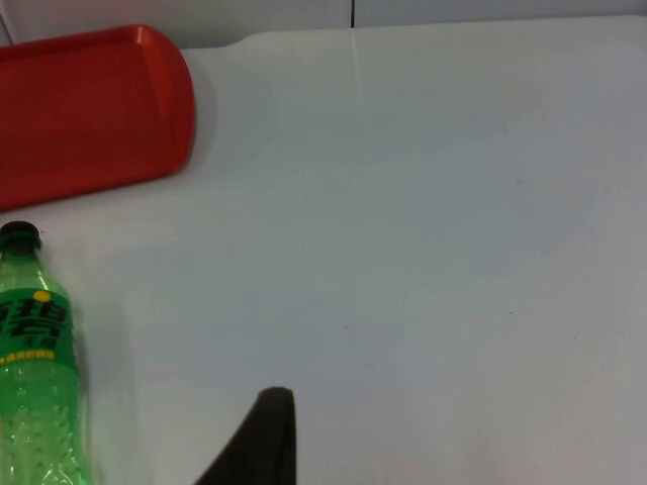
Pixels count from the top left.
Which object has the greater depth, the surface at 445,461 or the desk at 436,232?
The desk at 436,232.
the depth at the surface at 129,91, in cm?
About 66 centimetres.
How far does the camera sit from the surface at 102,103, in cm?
About 64 centimetres.
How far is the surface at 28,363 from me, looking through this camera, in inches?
About 15 inches.
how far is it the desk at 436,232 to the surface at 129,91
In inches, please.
About 14 inches.
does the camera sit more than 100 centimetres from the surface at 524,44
No.
